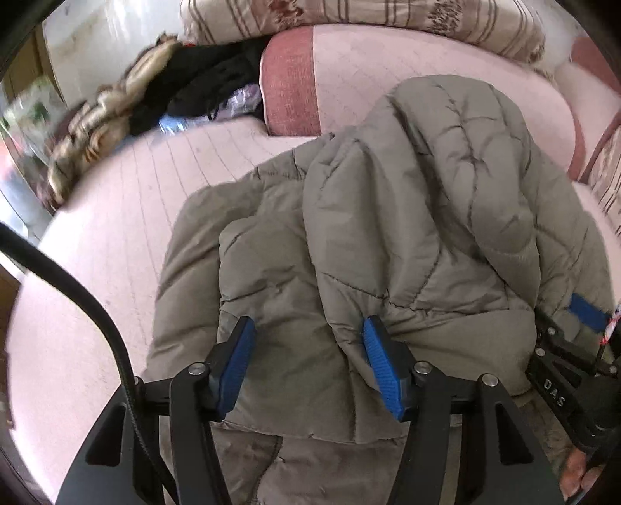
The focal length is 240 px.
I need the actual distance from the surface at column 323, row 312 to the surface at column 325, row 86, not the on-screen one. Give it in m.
About 0.365 m.
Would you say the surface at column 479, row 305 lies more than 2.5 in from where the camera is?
Yes.
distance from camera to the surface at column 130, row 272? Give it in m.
About 0.210 m.
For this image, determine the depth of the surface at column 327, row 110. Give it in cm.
About 34.1 cm.
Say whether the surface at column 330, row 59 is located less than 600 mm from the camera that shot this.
Yes.
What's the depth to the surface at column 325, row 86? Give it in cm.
About 31.2 cm.
